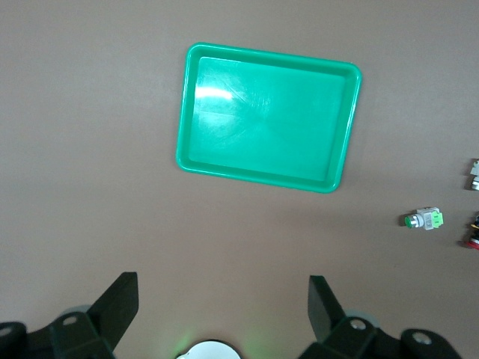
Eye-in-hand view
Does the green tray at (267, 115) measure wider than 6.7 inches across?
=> yes
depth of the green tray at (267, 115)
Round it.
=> 0.59 metres
